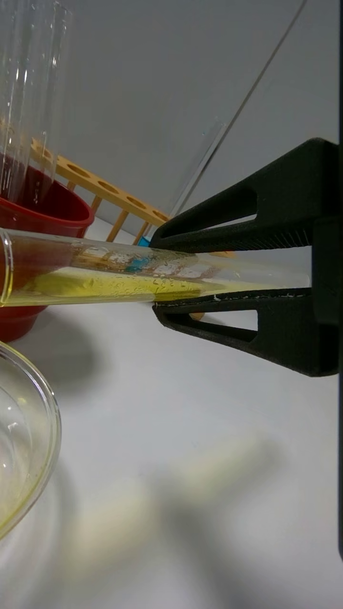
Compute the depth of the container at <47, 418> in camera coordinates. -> 4.7 inches.
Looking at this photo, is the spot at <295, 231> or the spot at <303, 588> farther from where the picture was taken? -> The spot at <303, 588>.
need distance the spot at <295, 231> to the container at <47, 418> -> 4.4 inches.
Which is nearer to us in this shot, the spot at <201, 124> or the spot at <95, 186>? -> The spot at <95, 186>.
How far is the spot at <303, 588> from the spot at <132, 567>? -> 4.0 inches.
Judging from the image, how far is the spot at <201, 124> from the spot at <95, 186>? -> 10.7 inches.
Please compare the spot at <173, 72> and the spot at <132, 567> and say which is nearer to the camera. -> The spot at <132, 567>.
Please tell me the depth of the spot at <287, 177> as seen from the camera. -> 3.2 inches.
